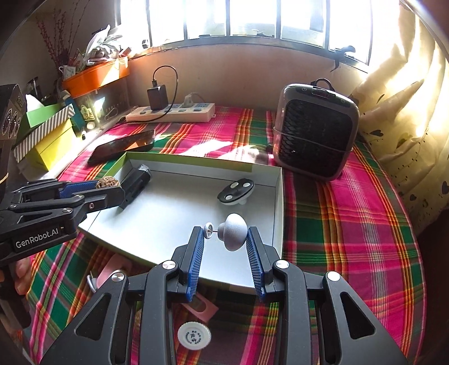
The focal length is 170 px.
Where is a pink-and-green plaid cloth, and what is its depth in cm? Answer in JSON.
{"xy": [351, 225], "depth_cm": 18.2}
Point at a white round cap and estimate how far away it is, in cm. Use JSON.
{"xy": [194, 335], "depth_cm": 9.8}
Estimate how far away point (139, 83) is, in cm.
49.5
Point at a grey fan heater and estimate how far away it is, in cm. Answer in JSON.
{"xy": [316, 130], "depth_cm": 19.0}
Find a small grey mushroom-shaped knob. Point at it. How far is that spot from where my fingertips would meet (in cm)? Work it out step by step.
Where the fingertips would meet: pixel (224, 235), depth ≈ 12.9 cm
Small grey mushroom-shaped knob: pixel (233, 231), depth ≈ 11.0 cm
Forward = object depth − fingertip depth = 11.0 − 12.9 = -1.9 cm
Right of the fingertips ≈ 0.6 cm
Down from the fingertips ≈ -0.9 cm
Straight-line distance = √(forward² + right² + down²) = √((-1.9)² + 0.6² + (-0.9)²) = 2.2 cm
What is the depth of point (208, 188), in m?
0.229
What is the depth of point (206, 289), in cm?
14.3
